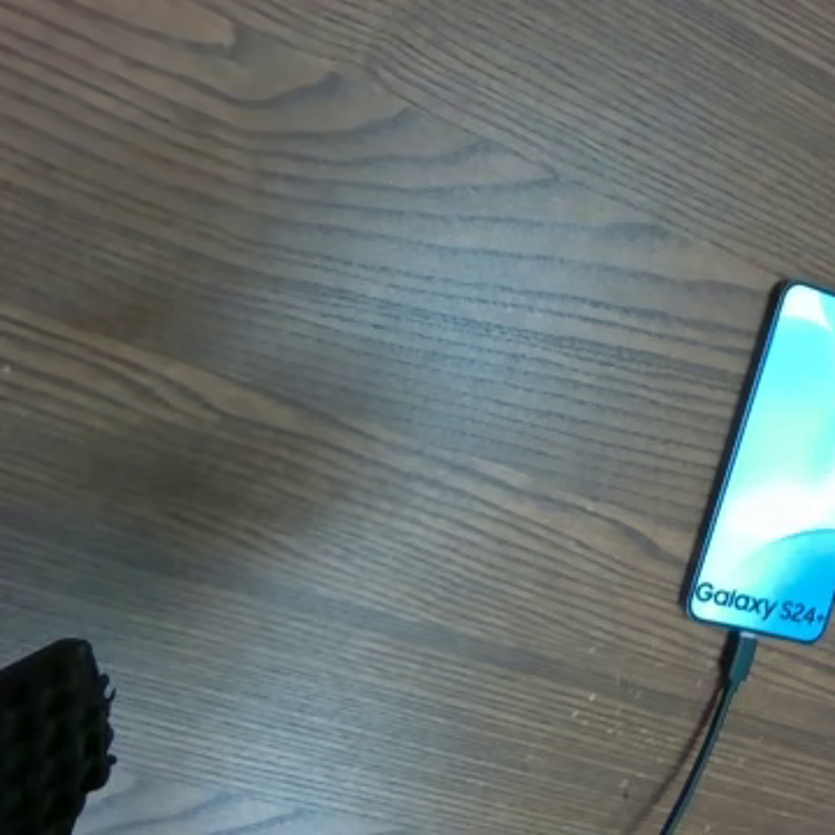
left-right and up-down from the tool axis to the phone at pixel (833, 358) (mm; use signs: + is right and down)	(164, 51)
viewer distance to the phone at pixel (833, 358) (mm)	336
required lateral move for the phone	right
